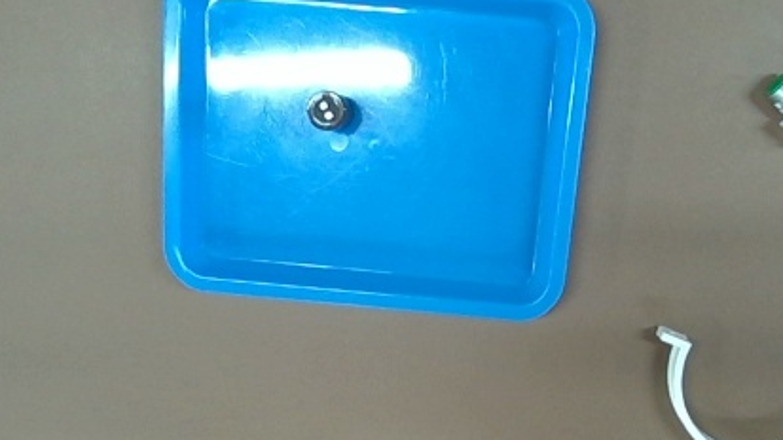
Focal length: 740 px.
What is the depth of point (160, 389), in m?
0.66
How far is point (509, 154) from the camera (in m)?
0.61
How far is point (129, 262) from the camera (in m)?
0.64
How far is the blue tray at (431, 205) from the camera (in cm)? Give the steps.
True size ≈ 33.0 cm
Edge pixels: (166, 117), (579, 154)
Size in pixels = √((579 − 166)² + (154 − 117)²) = 415 px
Distance = focal length × true size ÷ size in pixels = 740 × 33.0 ÷ 415 = 58.8 cm
